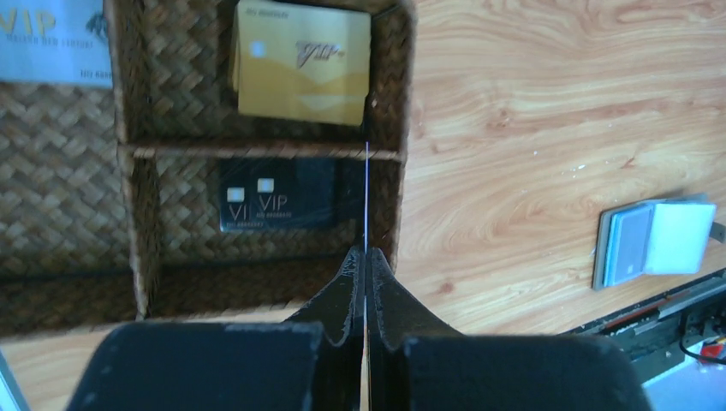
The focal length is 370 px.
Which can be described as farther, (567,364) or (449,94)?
(449,94)

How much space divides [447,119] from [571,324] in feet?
1.063

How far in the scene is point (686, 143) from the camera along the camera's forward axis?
1.486 ft

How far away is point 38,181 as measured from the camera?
22.9 centimetres

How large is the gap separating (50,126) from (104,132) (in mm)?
28

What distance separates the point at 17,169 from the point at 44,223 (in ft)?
0.118

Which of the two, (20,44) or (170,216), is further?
(170,216)

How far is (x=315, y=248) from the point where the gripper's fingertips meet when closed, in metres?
0.166

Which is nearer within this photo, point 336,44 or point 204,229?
point 336,44

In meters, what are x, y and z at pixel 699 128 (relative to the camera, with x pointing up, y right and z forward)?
(0.100, 0.409, 0.454)

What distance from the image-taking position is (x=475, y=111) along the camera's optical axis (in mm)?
332

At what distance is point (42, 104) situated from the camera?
0.721 feet

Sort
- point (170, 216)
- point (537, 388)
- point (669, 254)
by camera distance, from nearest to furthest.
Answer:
point (537, 388)
point (170, 216)
point (669, 254)

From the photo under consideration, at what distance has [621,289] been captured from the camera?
0.483 meters

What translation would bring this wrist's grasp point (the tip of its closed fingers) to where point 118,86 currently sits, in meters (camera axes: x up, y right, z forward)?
(0.074, -0.114, 0.019)

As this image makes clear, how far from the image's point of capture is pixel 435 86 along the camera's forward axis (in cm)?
31.2

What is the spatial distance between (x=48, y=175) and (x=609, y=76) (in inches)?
19.21

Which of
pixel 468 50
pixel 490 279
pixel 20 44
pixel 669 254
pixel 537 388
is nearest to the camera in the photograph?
pixel 537 388

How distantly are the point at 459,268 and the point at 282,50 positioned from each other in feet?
0.845

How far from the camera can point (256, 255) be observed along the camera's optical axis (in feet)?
0.960

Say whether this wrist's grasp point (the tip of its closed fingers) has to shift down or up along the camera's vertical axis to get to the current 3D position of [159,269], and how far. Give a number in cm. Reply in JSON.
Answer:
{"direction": "down", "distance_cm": 2.4}

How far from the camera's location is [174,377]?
0.099 ft

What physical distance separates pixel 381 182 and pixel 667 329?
1.833ft

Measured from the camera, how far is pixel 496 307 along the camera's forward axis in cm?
40.7

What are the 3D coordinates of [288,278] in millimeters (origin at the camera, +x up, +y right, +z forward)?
(-50, -59, 267)

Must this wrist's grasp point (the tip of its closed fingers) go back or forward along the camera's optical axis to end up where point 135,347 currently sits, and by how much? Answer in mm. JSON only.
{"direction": "back", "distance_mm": 118}

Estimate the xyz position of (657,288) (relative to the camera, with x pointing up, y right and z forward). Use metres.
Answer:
(-0.112, 0.402, 0.512)
